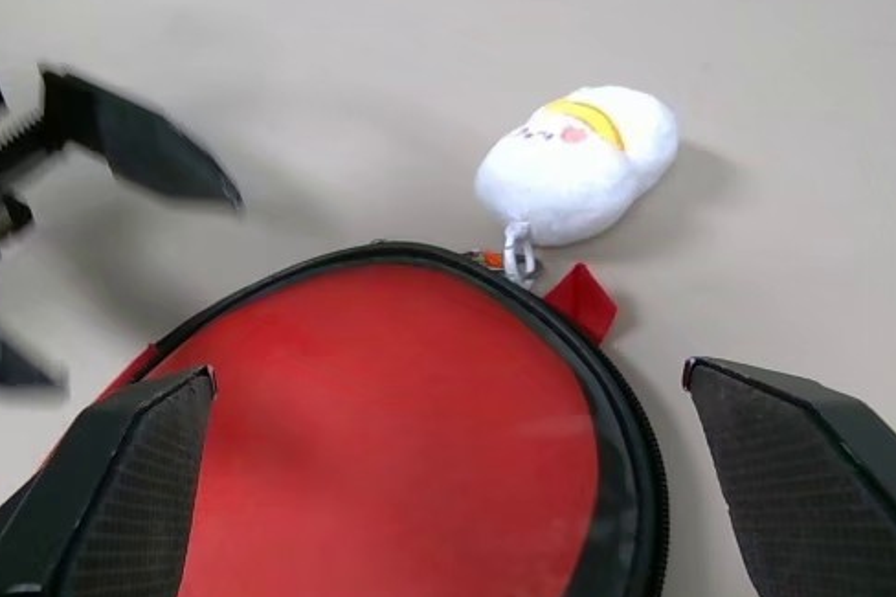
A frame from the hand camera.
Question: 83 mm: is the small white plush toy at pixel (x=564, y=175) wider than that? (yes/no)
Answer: no

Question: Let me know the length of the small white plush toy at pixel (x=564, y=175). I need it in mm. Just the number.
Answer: 65

